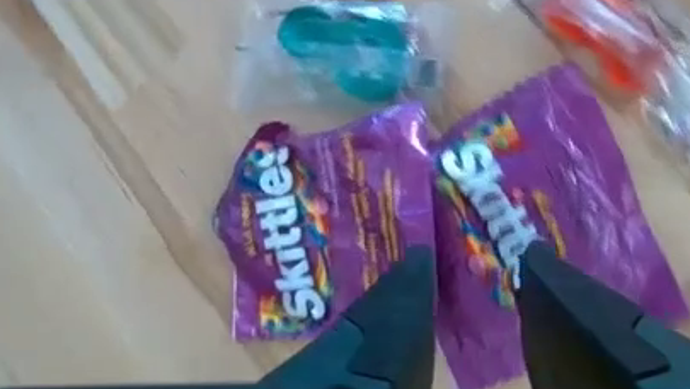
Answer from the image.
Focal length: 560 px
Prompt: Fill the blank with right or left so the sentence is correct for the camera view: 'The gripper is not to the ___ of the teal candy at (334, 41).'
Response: left

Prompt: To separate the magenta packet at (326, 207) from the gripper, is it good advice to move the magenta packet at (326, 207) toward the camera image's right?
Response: no

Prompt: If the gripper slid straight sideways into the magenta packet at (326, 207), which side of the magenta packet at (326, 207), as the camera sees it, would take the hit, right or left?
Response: right

